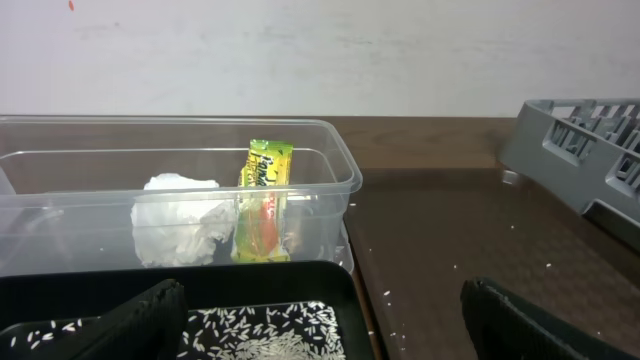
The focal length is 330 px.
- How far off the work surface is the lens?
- About 236 mm
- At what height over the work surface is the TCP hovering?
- About 156 mm
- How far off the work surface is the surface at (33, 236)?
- About 64 mm
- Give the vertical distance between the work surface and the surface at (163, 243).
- About 50 mm
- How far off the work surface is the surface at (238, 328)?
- About 0 mm
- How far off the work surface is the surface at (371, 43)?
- About 132 mm
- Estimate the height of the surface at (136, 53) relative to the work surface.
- About 94 mm
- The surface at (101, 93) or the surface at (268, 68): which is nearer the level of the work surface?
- The surface at (101, 93)
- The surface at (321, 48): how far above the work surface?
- About 118 mm
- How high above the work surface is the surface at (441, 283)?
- About 0 mm
